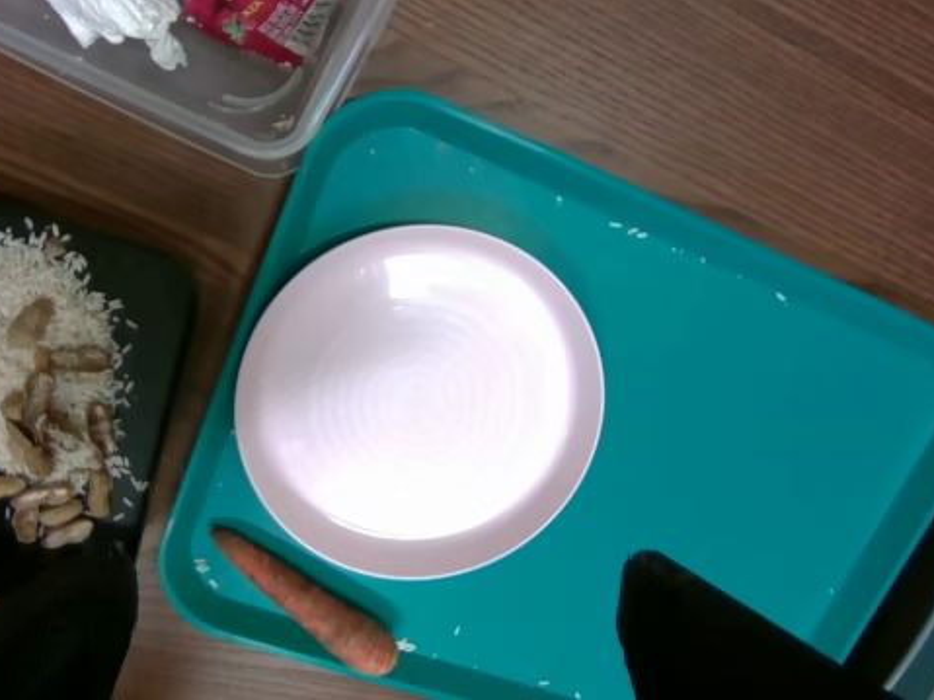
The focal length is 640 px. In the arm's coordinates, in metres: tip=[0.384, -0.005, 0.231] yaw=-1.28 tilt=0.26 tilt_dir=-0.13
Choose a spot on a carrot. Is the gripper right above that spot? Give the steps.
Carrot: at (346, 630)
Going straight down, the gripper lands at: (329, 322)
Offset right in the image ≈ 0.008 m
Offset up in the image ≈ -0.168 m
Image right, in the arm's axes = (cos(yaw), sin(yaw)) = (cos(-1.28), sin(-1.28)) = (0.287, -0.958)
Image up, in the arm's axes = (-sin(yaw), cos(yaw)) = (0.958, 0.287)
Move = offset right × image right + offset up × image up = 0.008 × (0.287, -0.958) + (-0.168) × (0.958, 0.287) = (-0.159, -0.056) m
New position = tip + move = (0.384, -0.005) + (-0.159, -0.056) = (0.225, -0.061) m
Length of the move = √((-0.159)² + (-0.056)²) = 0.169 m
Lined up (within 0.02 m)? 0.169 ≥ 0.02, so no
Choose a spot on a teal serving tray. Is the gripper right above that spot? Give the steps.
Teal serving tray: at (800, 406)
Going straight down, the gripper lands at: (329, 322)
Offset right in the image ≈ 0.269 m
Offset up in the image ≈ -0.052 m
Image right, in the arm's axes = (cos(yaw), sin(yaw)) = (cos(-1.28), sin(-1.28)) = (0.287, -0.958)
Image up, in the arm's axes = (-sin(yaw), cos(yaw)) = (0.958, 0.287)
Move = offset right × image right + offset up × image up = 0.269 × (0.287, -0.958) + (-0.052) × (0.958, 0.287) = (0.027, -0.273) m
New position = tip + move = (0.384, -0.005) + (0.027, -0.273) = (0.411, -0.278) m
Length of the move = √(0.027² + (-0.273)²) = 0.274 m
Lined up (within 0.02 m)? 0.274 ≥ 0.02, so no
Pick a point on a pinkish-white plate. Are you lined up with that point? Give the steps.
Pinkish-white plate: at (420, 390)
Going straight down, the gripper lands at: (329, 322)
Offset right in the image ≈ 0.048 m
Offset up in the image ≈ -0.039 m
Image right, in the arm's axes = (cos(yaw), sin(yaw)) = (cos(-1.28), sin(-1.28)) = (0.287, -0.958)
Image up, in the arm's axes = (-sin(yaw), cos(yaw)) = (0.958, 0.287)
Move = offset right × image right + offset up × image up = 0.048 × (0.287, -0.958) + (-0.039) × (0.958, 0.287) = (-0.024, -0.057) m
New position = tip + move = (0.384, -0.005) + (-0.024, -0.057) = (0.360, -0.062) m
Length of the move = √((-0.024)² + (-0.057)²) = 0.062 m
Lined up (within 0.02 m)? 0.062 ≥ 0.02, so no
